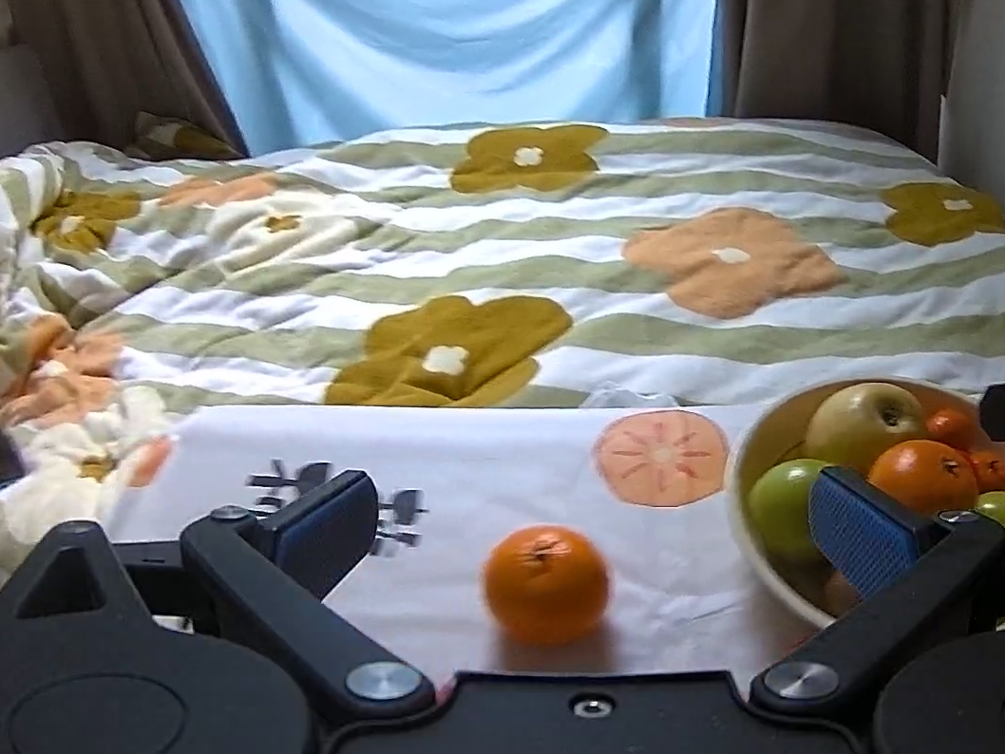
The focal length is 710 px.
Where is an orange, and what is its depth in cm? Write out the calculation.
Position in the image: (544, 577)
Edge pixels: (483, 584), (609, 584)
Apparent span = 609 - 483 = 126 px
Physical span ≈ 5.9 cm
Depth = focal length * physical span / apparent span = 710 * 5.9 / 126 = 33.2 cm
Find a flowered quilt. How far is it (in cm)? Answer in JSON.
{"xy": [90, 294], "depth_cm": 92.3}
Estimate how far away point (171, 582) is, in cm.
8.5
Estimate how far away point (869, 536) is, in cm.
11.2
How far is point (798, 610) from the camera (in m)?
0.295
